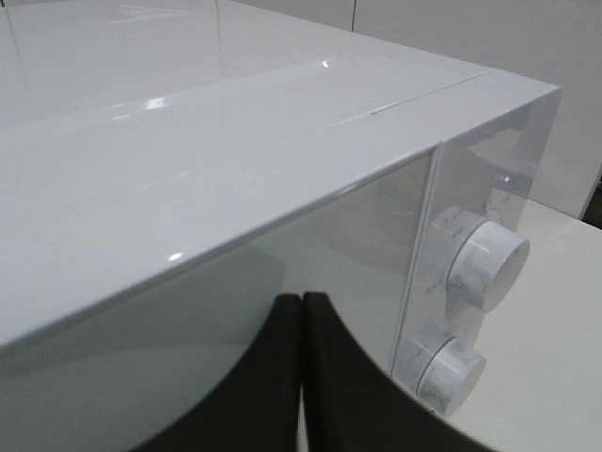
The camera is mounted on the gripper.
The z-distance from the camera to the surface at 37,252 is 0.090 m.
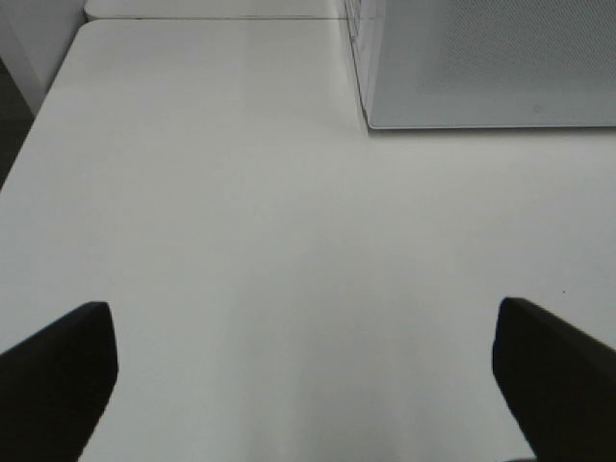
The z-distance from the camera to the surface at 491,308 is 0.399 m.
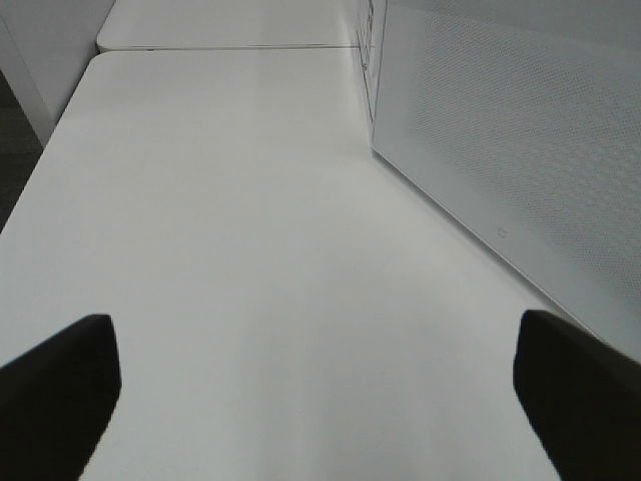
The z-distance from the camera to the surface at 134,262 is 0.453 m.
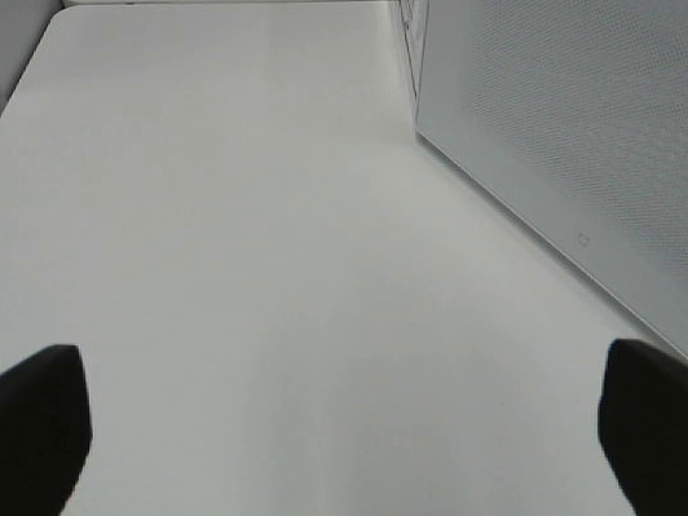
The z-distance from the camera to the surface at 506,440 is 0.377 m.
